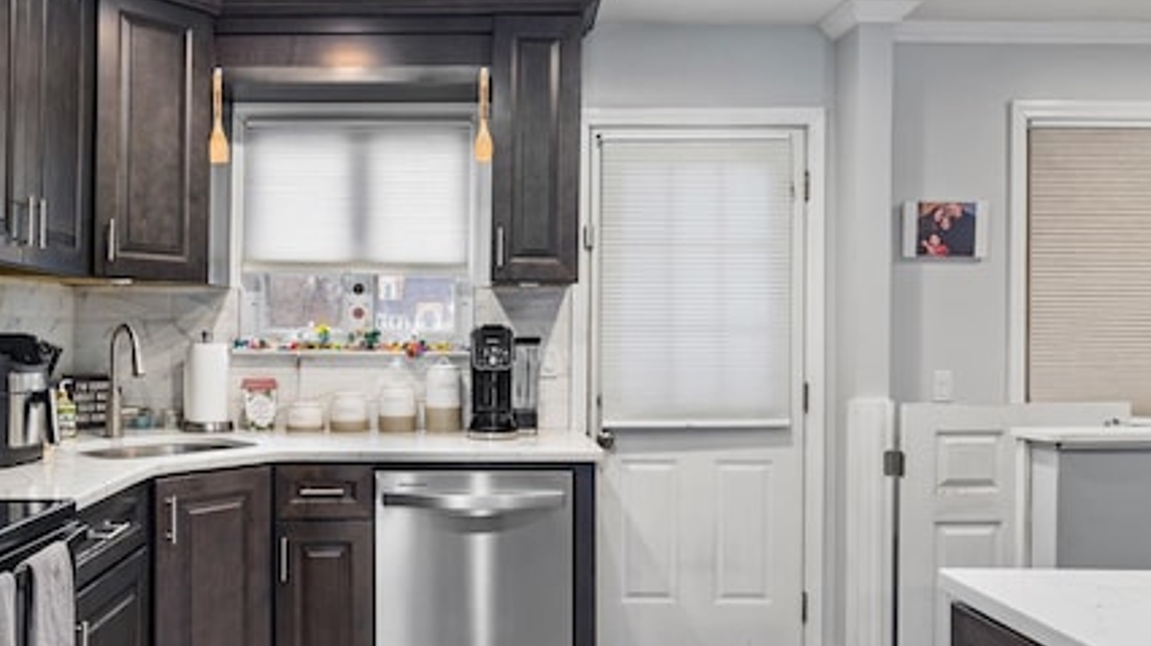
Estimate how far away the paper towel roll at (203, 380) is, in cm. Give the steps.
Endpoints: (208, 341), (207, 430)
Actual size: about 32.0 cm
Size in pixels = sqrt((208 - 207)^2 + (430 - 341)^2) = 89 px
Focal length: about 960 px
Distance = focal length * actual size / size in pixels = 960 * 32.0 / 89 = 345.2 cm
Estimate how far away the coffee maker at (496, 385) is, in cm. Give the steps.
Endpoints: (493, 324), (493, 433)
Actual size: about 38.1 cm
Size in pixels = 433 - 324 = 109 px
Distance = focal length * actual size / size in pixels = 960 * 38.1 / 109 = 335.6 cm
